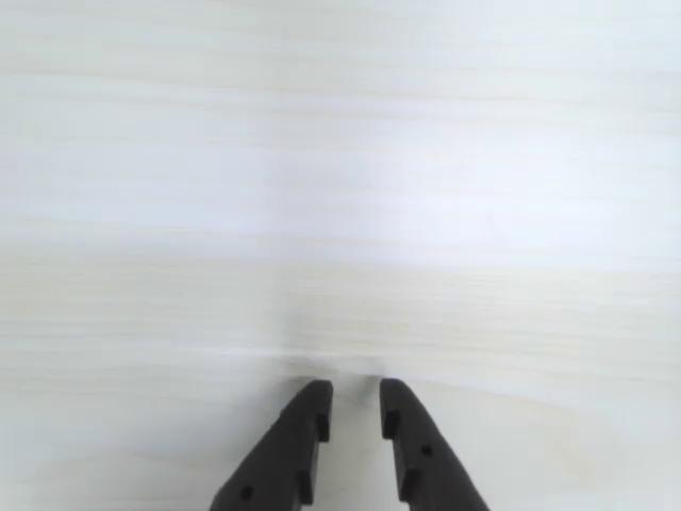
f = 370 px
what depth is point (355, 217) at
5.1 in
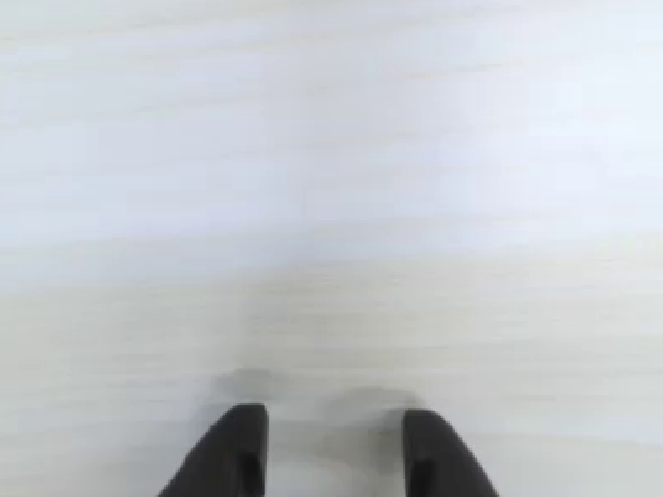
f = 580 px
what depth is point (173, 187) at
5.2 in
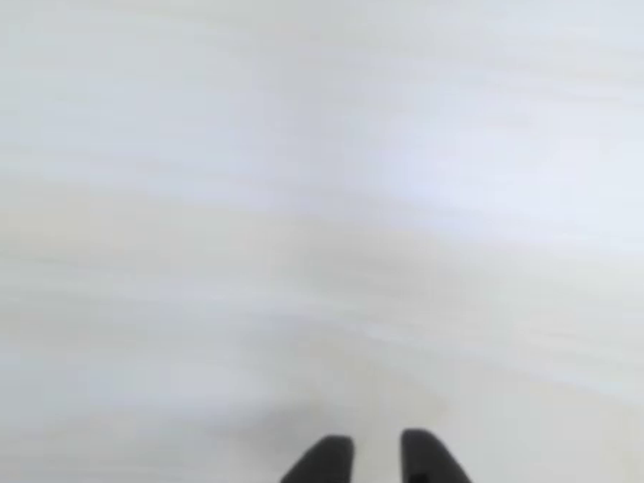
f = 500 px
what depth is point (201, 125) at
5.8 in
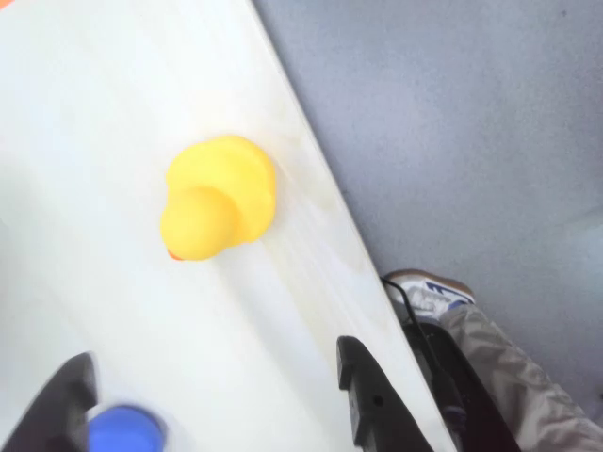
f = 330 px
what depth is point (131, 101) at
7.3 in
